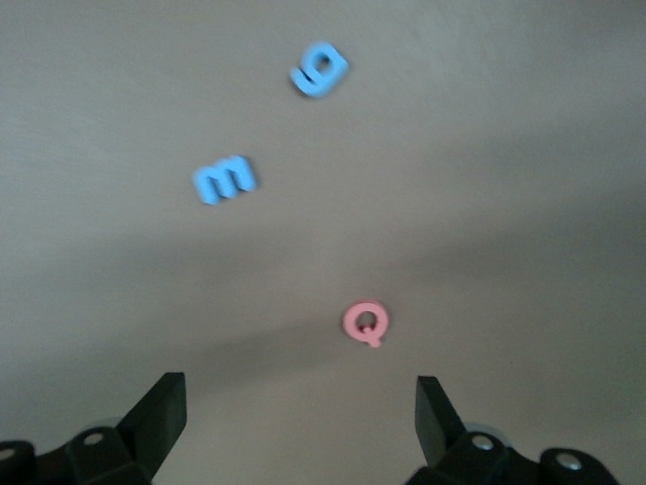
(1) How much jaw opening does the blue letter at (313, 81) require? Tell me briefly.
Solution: About 32mm.
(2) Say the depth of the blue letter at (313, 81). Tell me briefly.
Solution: About 246mm.
